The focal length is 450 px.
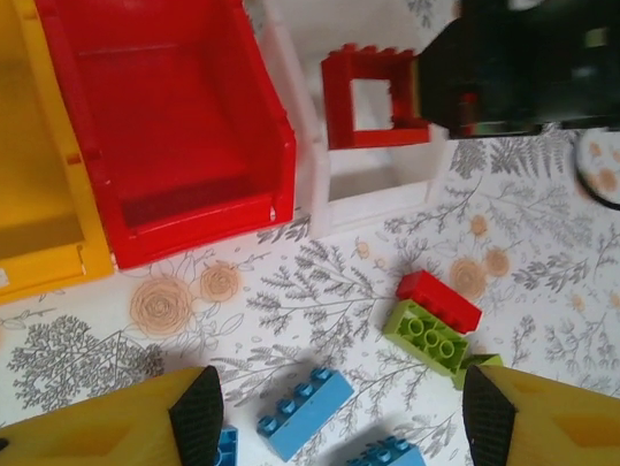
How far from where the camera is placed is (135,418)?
0.236 ft

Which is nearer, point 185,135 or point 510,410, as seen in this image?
point 510,410

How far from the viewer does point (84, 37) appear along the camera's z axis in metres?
0.314

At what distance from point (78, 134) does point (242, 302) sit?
0.502 feet

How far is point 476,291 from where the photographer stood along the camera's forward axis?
40.2 cm

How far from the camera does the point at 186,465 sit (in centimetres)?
7.7

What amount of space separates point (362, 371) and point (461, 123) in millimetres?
212

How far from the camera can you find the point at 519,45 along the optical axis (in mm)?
199

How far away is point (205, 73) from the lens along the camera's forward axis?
0.361m

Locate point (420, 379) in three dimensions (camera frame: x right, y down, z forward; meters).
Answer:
(0.090, 0.118, 0.361)

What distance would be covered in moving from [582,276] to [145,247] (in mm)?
424

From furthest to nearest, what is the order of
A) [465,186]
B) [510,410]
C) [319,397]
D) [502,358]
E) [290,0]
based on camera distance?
[465,186]
[502,358]
[290,0]
[319,397]
[510,410]

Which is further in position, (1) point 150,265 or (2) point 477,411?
(1) point 150,265

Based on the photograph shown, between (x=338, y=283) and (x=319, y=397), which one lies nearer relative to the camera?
(x=319, y=397)

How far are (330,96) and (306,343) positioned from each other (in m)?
0.179

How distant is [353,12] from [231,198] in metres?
0.181

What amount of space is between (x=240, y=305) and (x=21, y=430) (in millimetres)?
260

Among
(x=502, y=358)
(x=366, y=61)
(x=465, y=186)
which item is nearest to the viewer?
(x=366, y=61)

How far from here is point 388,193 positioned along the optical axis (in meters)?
0.343

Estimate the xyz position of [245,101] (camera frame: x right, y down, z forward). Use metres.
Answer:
(-0.046, -0.095, 0.325)

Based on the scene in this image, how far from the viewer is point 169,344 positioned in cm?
30.5

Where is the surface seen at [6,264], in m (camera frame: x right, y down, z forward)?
(-0.163, 0.017, 0.248)

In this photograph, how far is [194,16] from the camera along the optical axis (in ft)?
1.094
